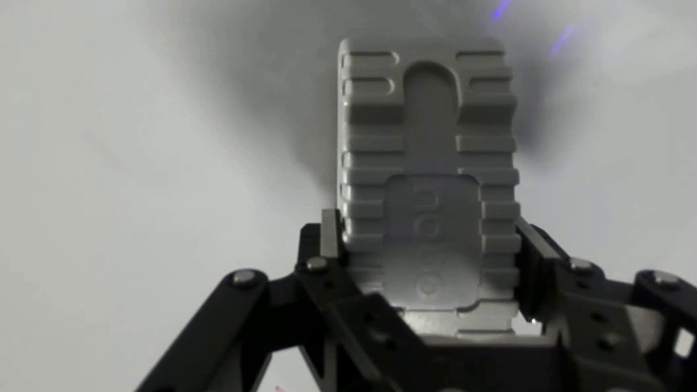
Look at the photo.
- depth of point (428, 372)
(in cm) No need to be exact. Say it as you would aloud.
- Eight centimetres.
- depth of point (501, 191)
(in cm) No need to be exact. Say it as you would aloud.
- Fourteen centimetres.
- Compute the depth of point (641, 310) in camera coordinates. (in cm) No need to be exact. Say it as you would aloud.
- Twelve centimetres.
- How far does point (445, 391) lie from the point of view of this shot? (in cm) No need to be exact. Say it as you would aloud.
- Eight centimetres.
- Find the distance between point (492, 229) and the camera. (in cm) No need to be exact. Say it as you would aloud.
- Fourteen centimetres.
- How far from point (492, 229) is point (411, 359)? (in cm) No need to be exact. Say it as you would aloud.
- Seven centimetres.
